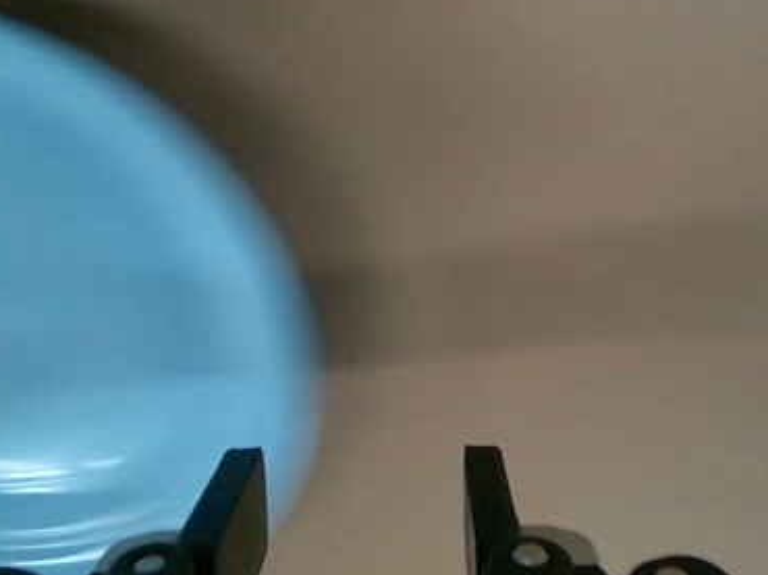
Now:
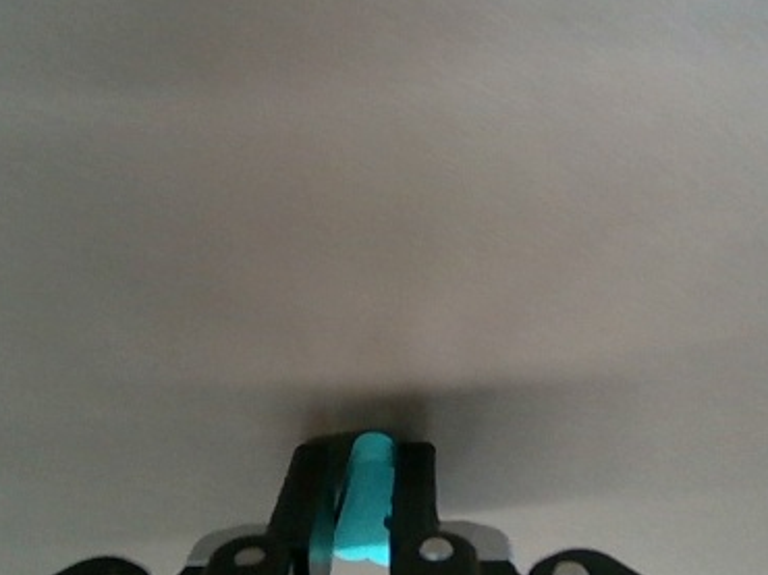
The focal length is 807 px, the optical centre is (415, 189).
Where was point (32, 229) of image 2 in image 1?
out of view
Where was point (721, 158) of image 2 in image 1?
out of view
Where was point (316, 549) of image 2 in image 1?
on the gripper
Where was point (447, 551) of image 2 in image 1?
on the gripper
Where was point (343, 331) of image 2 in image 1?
out of view
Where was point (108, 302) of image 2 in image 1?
out of view
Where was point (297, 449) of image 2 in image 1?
on the gripper
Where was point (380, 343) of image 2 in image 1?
out of view
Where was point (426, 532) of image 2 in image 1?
on the gripper
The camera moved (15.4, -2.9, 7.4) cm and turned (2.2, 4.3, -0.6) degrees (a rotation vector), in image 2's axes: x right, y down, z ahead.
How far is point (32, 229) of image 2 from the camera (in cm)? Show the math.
Same point in image 1: out of view, so can't triangulate
Depth by eye ≈ 13.9 cm
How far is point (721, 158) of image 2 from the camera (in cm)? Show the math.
Same point in image 1: out of view, so can't triangulate
Depth by eye ≈ 14.4 cm
